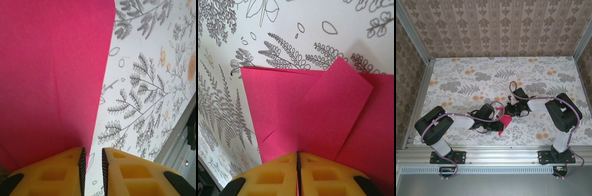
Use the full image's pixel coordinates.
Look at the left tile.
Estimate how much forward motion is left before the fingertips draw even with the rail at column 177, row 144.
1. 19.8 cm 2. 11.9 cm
2. 11.9 cm
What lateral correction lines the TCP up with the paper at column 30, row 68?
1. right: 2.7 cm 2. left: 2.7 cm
2. left: 2.7 cm
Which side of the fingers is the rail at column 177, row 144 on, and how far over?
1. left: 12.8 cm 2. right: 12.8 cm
2. right: 12.8 cm
